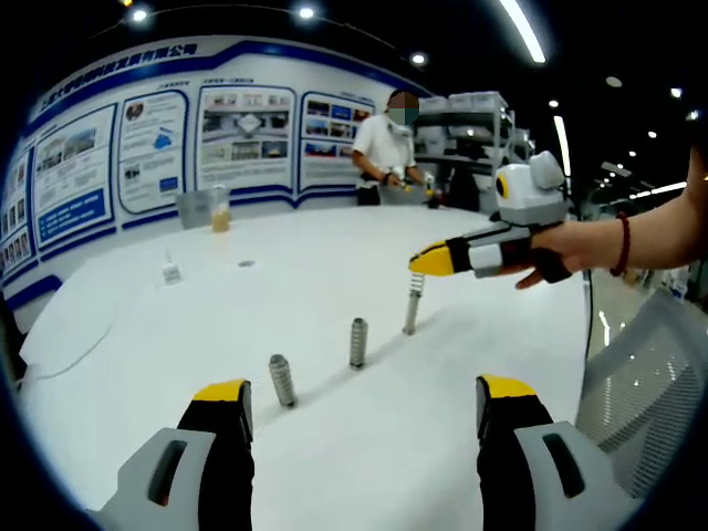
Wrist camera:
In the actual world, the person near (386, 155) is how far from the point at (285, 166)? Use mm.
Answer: 1099 mm
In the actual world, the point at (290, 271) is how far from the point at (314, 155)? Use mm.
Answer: 2153 mm
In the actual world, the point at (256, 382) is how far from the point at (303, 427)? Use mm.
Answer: 71 mm
